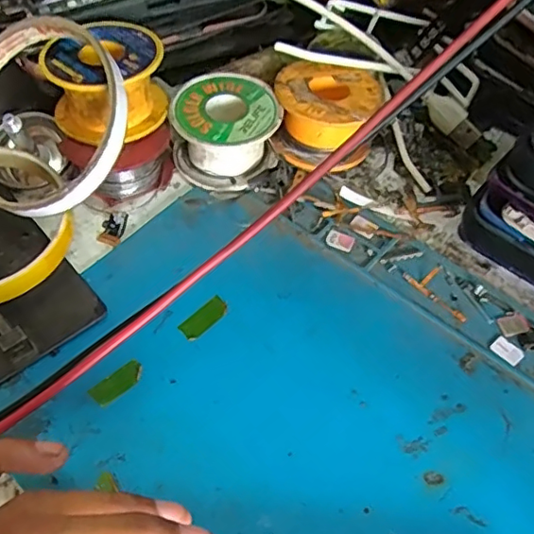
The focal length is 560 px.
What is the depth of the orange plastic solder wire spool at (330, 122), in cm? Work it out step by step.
Edge pixels: (275, 95), (388, 95)
True span ≈ 5.7 cm
Span in the image = 388 - 275 = 113 px
Depth = focal length × true span / span in the image = 560 × 5.7 / 113 = 28.2 cm
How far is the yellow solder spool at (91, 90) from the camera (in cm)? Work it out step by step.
Edge pixels: (37, 58), (163, 58)
True span ≈ 5.8 cm
Span in the image = 163 - 37 = 126 px
Depth = focal length × true span / span in the image = 560 × 5.8 / 126 = 25.8 cm
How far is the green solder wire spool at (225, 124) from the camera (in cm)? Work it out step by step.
Edge pixels: (223, 72), (223, 191)
True span ≈ 5.9 cm
Span in the image = 191 - 72 = 119 px
Depth = focal length × true span / span in the image = 560 × 5.9 / 119 = 27.8 cm
